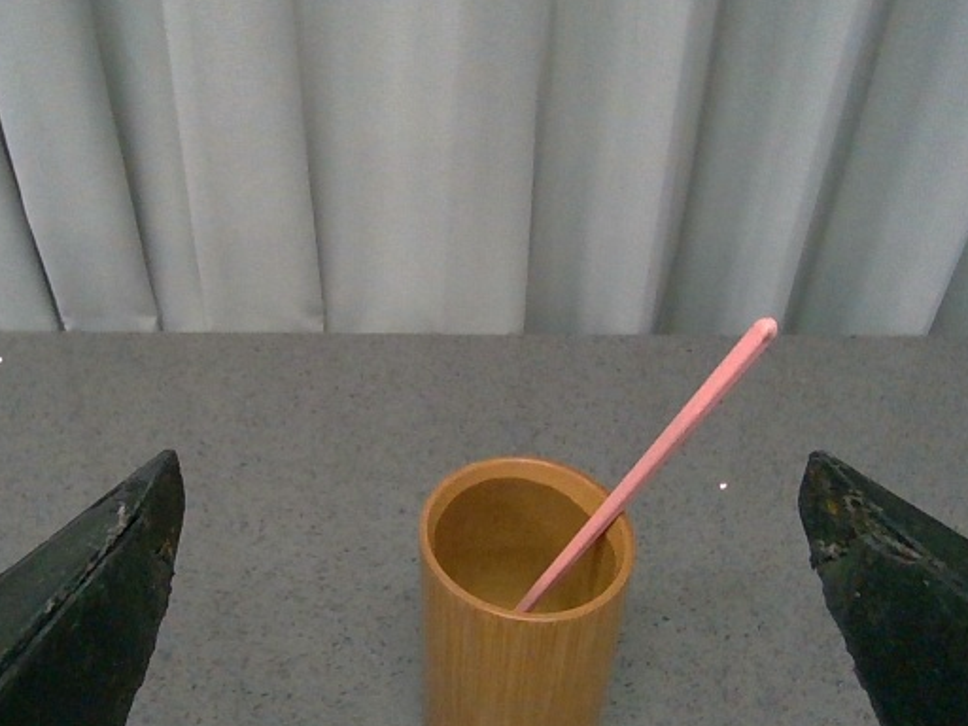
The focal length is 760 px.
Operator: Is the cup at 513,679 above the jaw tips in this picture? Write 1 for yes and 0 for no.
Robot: 0
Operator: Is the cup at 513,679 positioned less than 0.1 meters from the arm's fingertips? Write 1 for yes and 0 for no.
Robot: 0
